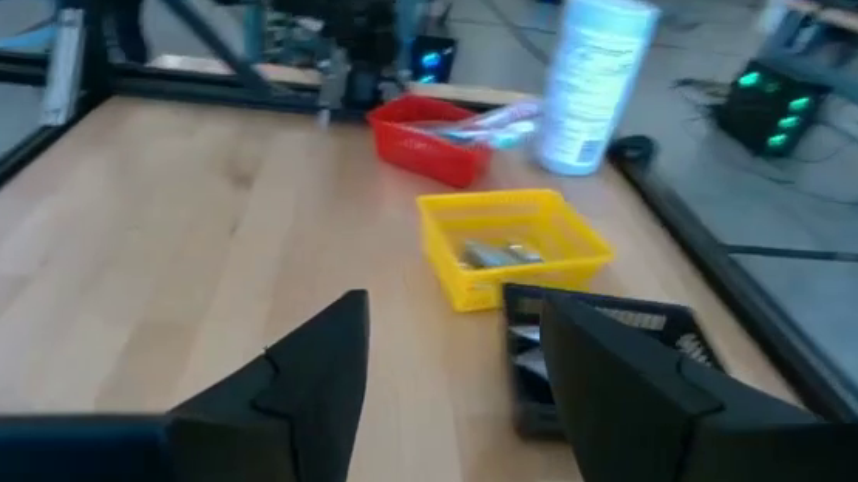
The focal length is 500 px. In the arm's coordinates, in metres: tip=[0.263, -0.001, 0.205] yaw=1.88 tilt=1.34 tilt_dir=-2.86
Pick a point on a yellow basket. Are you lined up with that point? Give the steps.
Yellow basket: pixel (527, 217)
Where the gripper would land if lowered vertically: below the picture
Offset right in the picture: about 0.134 m
Offset up in the picture: about 0.363 m
Picture right, in the arm's axes = (cos(yaw), sin(yaw)) = (cos(1.88), sin(1.88)) = (-0.304, 0.953)
Picture up, in the arm's axes = (-sin(yaw), cos(yaw)) = (-0.953, -0.304)
Move = offset right * picture right + offset up * picture up = 0.134 * (-0.304, 0.953) + 0.363 * (-0.953, -0.304) = (-0.387, 0.017) m
Goal = tip + move = (0.263, -0.001) + (-0.387, 0.017) = (-0.124, 0.016) m
Distance to move = sqrt((-0.387)^2 + 0.017^2) = 0.387 m
Lined up (within 0.02 m)? 0.387 >= 0.02, so no
